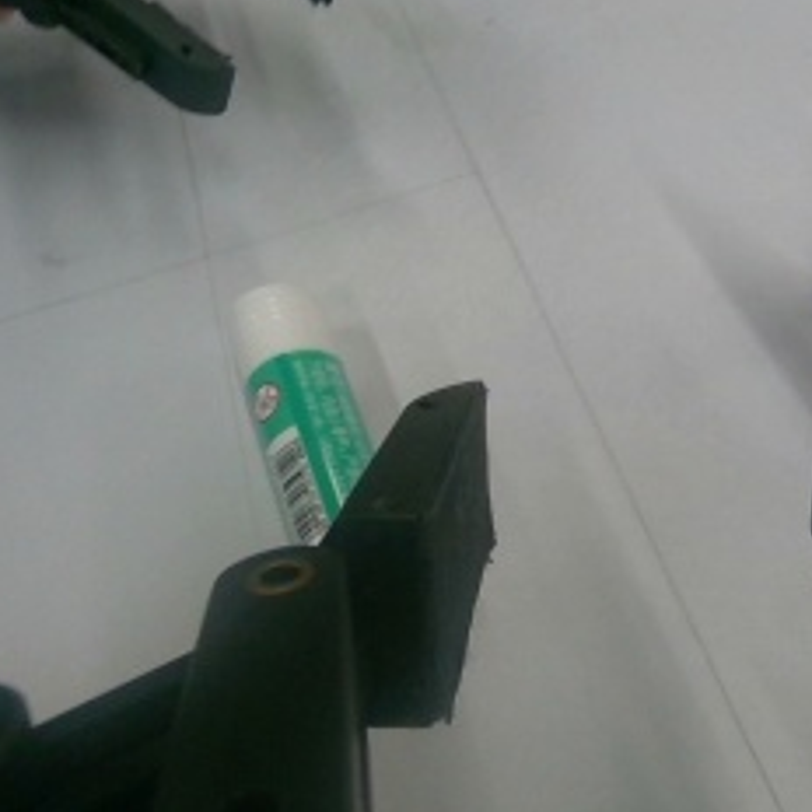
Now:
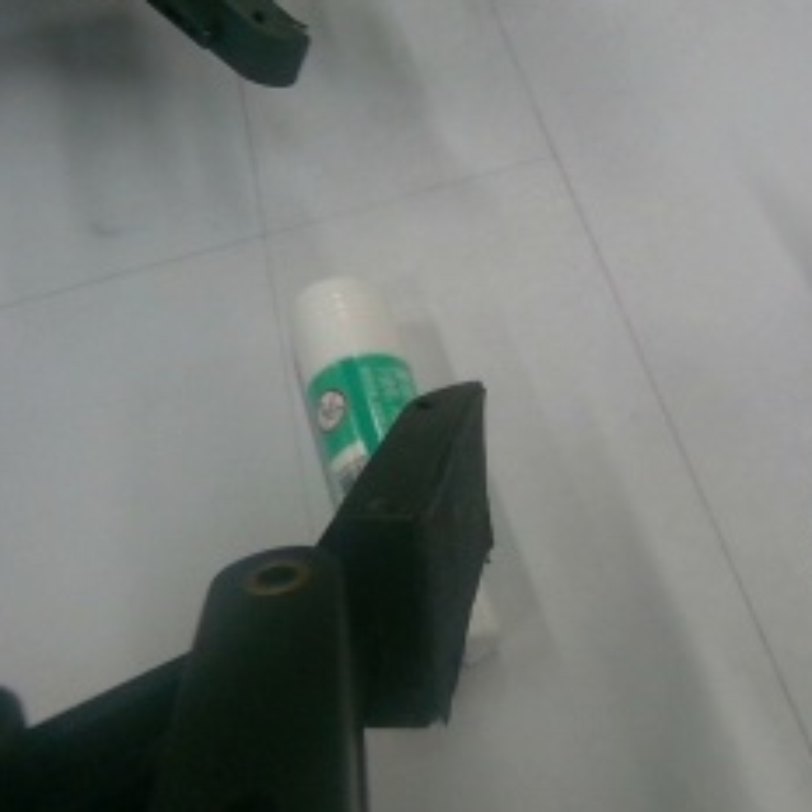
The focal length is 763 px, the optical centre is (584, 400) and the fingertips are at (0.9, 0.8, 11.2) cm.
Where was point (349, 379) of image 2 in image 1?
[283, 373]
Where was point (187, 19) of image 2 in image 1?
[119, 53]
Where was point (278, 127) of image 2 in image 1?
[218, 160]
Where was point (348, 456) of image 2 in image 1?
[282, 441]
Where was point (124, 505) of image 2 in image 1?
[79, 509]
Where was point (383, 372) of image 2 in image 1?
[314, 365]
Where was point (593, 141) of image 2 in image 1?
[512, 157]
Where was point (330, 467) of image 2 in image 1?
[267, 454]
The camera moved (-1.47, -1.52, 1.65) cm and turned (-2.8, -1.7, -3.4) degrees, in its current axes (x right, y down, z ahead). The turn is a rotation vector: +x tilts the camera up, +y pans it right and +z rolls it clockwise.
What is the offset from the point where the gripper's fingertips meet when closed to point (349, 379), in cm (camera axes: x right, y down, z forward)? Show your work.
In image 1: (283, 373)
Lens distortion: small
Corrected for the turn = (283, 373) rotated by (2.8, 1.7, 3.4) degrees = (311, 319)
Shift in y = 319 - 379 = -60 px
Pixels from centre = 319 - 400 = -81 px
Depth = (focal length * move down - pixels from centre * move ahead) / shift = (763 * (-1.52) - (-81) * 1.65) / (-60) = (-1159.76 - (-133.65)) / (-60) = -1026.11 / (-60) = 17.1 cm
Right of the camera = (x - centre x) * depth / focal length = (349 - 584) * 17.1 / 763 = -5.3 cm
Down from the camera = (y - centre y) * depth / focal length = (379 - 400) * 17.1 / 763 = -0.5 cm
From the fingertips = (right, down, depth) - fingertips = (-5.3, -0.5, 17.1) - (0.9, 0.8, 11.2) = (-6.2, -1.3, 5.9) cm
If I closed now, would that point be between the fingertips? no
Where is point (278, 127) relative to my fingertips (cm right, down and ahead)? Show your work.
In image 1: (218, 160)
Lens distortion: small
Corrected for the turn = (218, 160) rotated by (2.8, 1.7, 3.4) degrees = (255, 101)
Shift in y = 101 - 127 = -26 px
Pixels from centre = 101 - 400 = -299 px
Depth = (focal length * move down - pixels from centre * move ahead) / shift = (763 * (-1.52) - (-299) * 1.65) / (-26) = (-1159.76 - (-493.35)) / (-26) = -666.41 / (-26) = 25.6 cm
Right of the camera = (x - centre x) * depth / focal length = (278 - 584) * 25.6 / 763 = -10.3 cm
Down from the camera = (y - centre y) * depth / focal length = (127 - 400) * 25.6 / 763 = -9.2 cm
From the fingertips = (right, down, depth) - fingertips = (-10.3, -9.2, 25.6) - (0.9, 0.8, 11.2) = (-11.2, -10.0, 14.4) cm
If I closed now, would that point be between the fingertips? no
